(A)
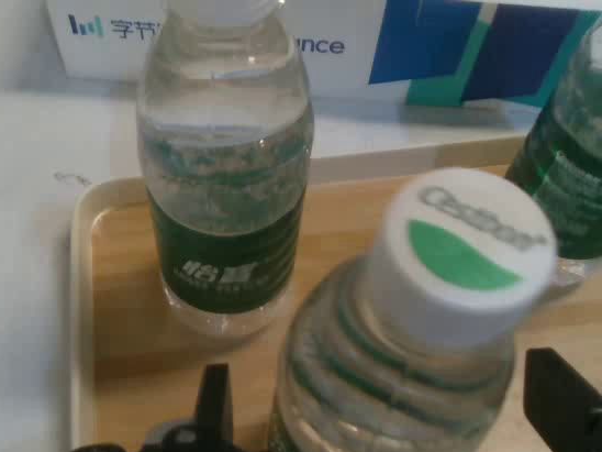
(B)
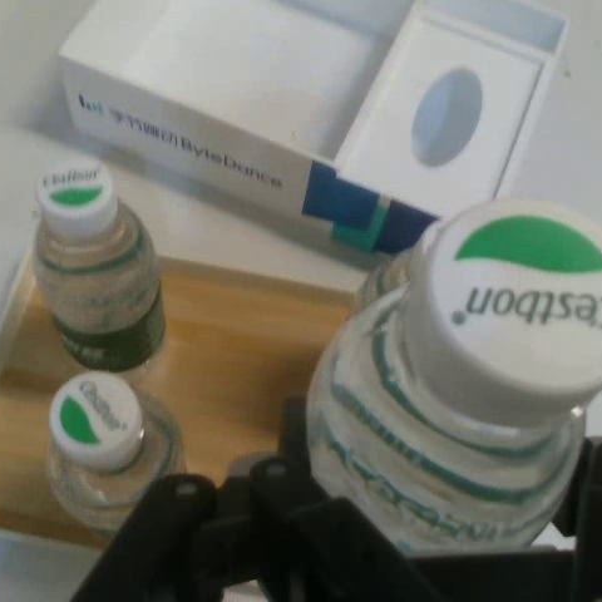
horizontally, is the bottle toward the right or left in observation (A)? right
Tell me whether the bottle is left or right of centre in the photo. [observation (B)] left
